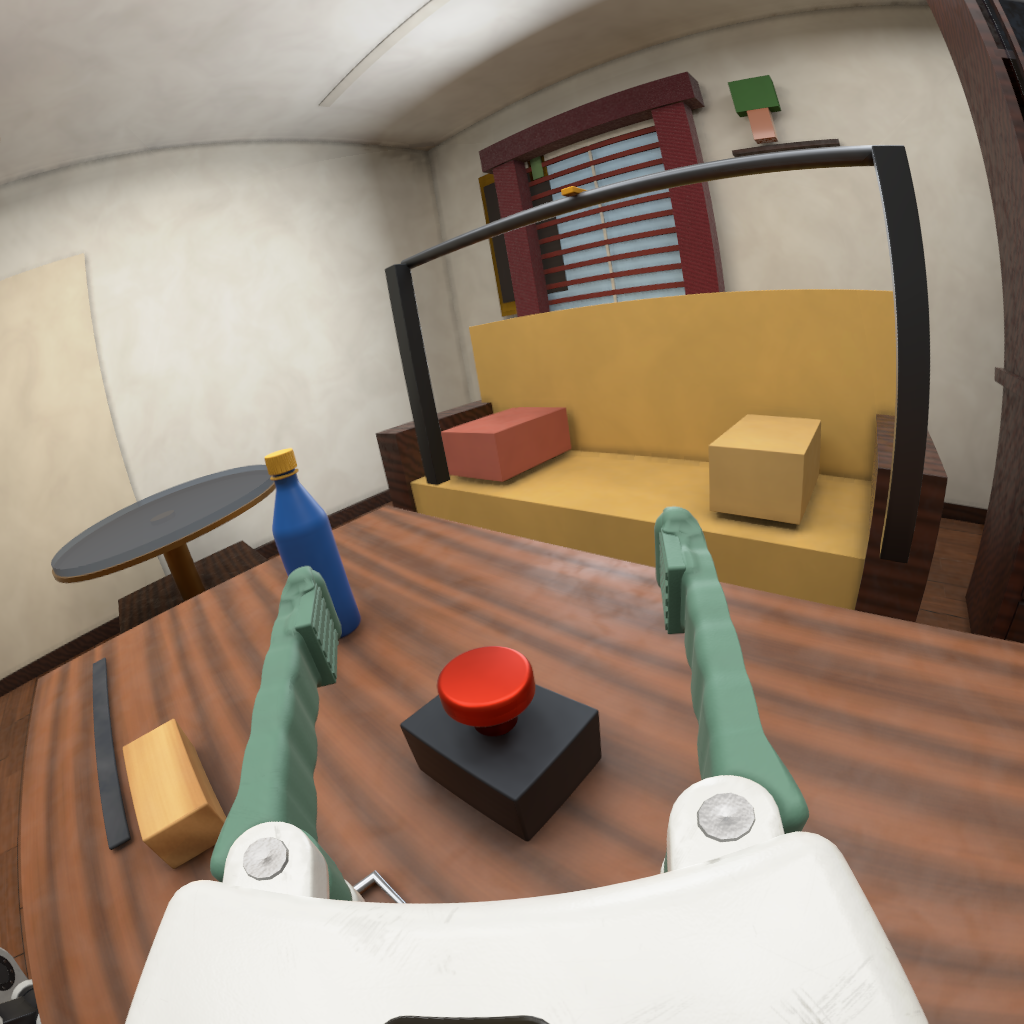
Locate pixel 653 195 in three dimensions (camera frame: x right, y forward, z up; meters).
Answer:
(0.818, 2.206, 1.831)

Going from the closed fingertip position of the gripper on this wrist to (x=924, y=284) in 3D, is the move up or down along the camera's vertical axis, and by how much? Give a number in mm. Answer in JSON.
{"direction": "up", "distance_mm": 239}

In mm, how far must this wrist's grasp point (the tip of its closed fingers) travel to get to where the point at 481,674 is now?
105

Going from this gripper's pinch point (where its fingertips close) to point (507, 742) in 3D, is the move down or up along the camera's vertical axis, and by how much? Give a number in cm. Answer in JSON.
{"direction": "down", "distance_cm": 11.0}

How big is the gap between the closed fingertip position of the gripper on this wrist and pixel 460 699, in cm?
10.0

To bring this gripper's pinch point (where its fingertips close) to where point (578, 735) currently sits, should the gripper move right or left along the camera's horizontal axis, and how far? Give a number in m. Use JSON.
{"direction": "right", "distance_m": 0.047}

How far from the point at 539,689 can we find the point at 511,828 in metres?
0.09

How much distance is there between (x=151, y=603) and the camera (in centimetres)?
179.2

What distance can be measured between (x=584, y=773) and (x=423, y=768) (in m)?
0.11

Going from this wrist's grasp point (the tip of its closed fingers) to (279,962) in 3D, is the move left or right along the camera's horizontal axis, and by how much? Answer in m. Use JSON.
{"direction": "left", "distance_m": 0.020}

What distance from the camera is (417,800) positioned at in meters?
0.27

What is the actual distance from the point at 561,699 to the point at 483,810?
87 mm

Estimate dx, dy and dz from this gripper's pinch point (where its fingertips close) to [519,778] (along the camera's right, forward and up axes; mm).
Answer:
(12, 49, -119)

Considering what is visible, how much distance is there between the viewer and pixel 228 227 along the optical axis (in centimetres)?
222.1

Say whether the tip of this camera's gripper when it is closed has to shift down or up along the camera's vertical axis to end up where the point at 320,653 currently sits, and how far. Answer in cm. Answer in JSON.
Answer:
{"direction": "down", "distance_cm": 2.2}

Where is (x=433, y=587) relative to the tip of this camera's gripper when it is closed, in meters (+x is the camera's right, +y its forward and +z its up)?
(-0.084, 0.367, -0.065)

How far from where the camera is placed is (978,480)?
1587 millimetres

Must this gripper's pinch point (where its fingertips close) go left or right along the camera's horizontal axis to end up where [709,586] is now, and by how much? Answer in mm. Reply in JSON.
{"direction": "right", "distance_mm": 64}

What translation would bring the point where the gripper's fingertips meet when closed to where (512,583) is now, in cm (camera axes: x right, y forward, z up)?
(0.9, 34.8, -5.6)

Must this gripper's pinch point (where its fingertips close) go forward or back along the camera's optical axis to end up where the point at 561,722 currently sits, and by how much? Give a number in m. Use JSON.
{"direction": "forward", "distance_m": 0.084}
